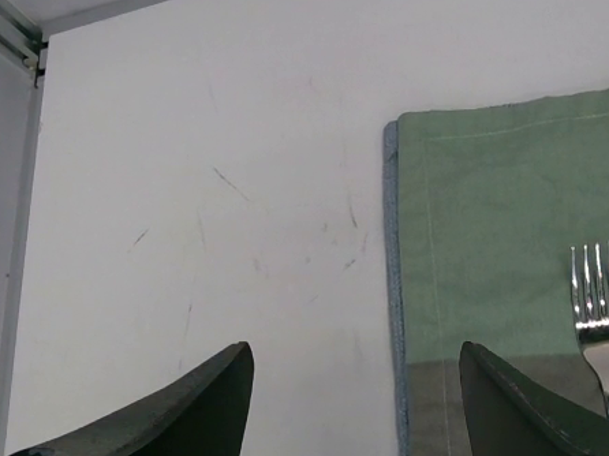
Measured left/right from the fingertips, the fork at x=594, y=281 sits 131 millimeters right.
